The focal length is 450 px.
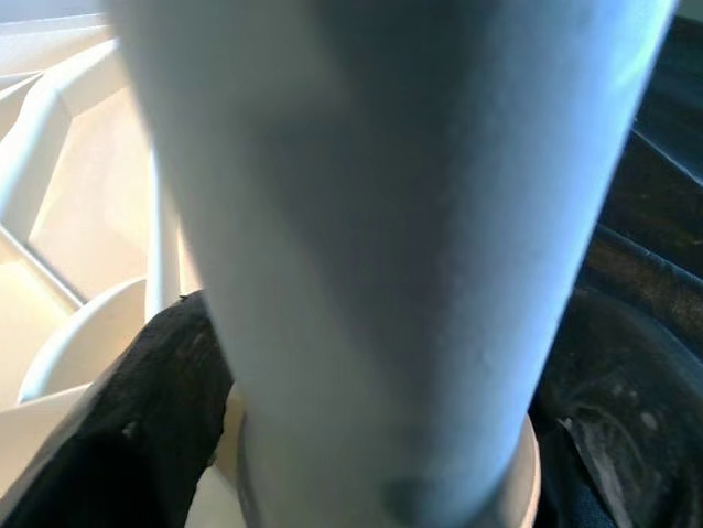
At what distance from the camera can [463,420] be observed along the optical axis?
61mm

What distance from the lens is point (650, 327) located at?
0.069 metres

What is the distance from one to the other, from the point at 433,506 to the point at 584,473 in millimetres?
27

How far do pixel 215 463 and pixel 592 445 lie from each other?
6.3 cm

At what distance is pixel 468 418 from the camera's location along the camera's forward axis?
61mm

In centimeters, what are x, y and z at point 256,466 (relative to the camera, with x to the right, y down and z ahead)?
(-1.6, 3.4, 7.5)

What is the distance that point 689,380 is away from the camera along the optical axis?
0.060 metres

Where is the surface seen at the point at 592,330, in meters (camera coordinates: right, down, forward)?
(0.037, 0.010, 0.067)

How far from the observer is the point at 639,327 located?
68mm

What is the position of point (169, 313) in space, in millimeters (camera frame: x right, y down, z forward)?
(-29, 8, 70)

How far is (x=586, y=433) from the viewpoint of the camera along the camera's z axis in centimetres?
6.9

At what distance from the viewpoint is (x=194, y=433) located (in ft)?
0.231

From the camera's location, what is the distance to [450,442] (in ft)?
0.199

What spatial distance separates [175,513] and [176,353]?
0.074ft

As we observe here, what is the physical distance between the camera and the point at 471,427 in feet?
0.204
